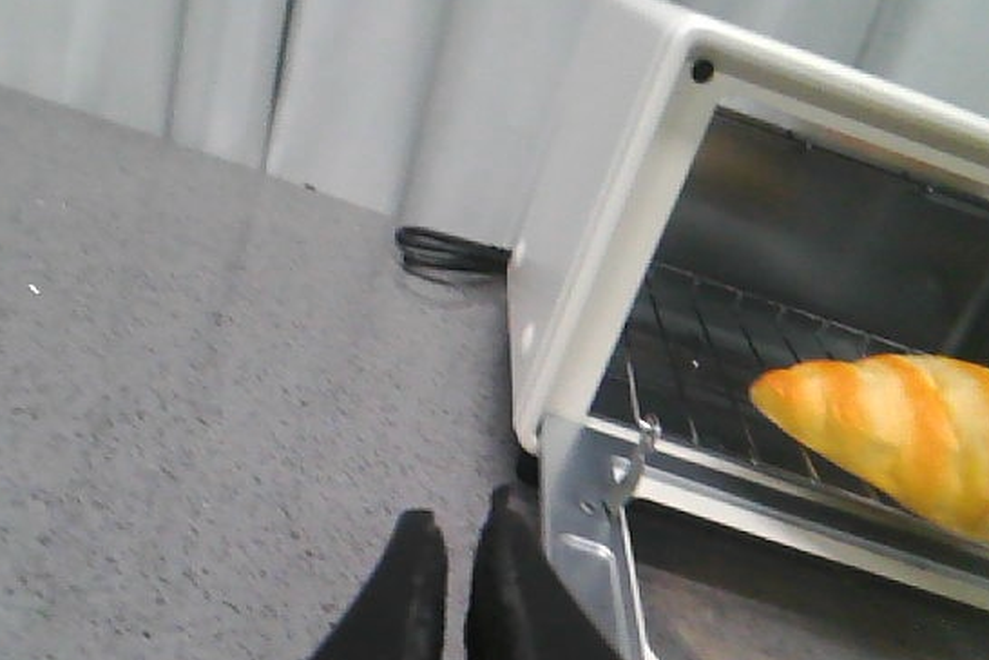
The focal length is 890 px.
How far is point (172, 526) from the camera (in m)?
0.308
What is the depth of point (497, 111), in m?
0.665
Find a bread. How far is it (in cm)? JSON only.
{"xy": [937, 430], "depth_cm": 31.2}
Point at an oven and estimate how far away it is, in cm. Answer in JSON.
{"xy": [750, 207], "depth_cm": 54.3}
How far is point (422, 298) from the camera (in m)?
0.559
